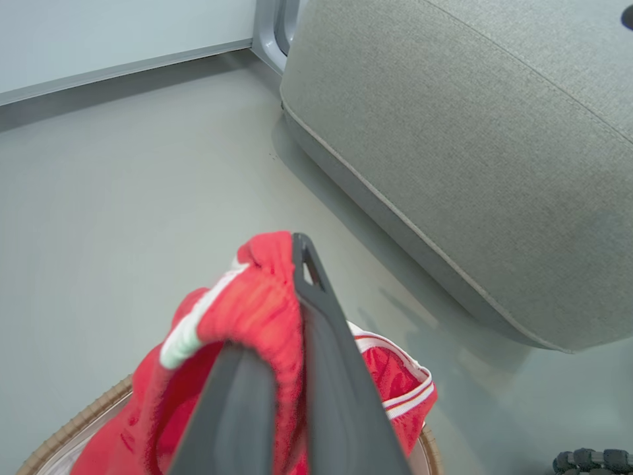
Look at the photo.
Input: Estimate the camera's range to the seat at (517, 164). [inches]
Output: 13.1
Input: Estimate the camera's range to the spot at pixel (590, 424). [inches]
Output: 20.3
Input: Estimate the camera's range to the spot at pixel (533, 53). [inches]
Output: 12.4
Input: Estimate the camera's range to the spot at pixel (579, 344). [inches]
Output: 15.5
